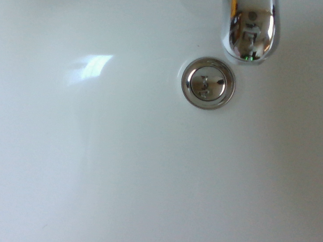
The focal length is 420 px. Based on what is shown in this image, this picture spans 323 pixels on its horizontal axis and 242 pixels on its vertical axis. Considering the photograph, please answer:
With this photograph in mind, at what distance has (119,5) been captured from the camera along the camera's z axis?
291 millimetres

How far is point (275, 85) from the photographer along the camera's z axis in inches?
11.76

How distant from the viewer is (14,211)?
0.949ft

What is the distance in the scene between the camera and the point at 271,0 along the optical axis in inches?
9.06

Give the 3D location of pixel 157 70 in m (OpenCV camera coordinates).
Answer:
(-0.003, -0.035, 0.293)

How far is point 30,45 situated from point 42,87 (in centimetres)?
3.1

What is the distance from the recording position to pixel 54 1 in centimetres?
29.0

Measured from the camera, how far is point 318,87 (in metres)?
0.297

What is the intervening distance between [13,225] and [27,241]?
14mm

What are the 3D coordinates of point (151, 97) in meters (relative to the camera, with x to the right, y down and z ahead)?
(-0.007, -0.016, 0.293)

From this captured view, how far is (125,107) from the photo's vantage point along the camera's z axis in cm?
29.3

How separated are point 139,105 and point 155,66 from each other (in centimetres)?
2.9

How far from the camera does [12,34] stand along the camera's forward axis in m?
0.289

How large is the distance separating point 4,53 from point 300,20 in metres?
0.206

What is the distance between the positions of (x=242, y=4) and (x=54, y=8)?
0.436ft

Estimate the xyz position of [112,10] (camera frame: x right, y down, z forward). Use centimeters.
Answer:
(-3.4, -7.7, 29.1)

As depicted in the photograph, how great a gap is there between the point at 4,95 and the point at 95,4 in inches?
3.54

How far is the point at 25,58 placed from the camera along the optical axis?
29.1cm
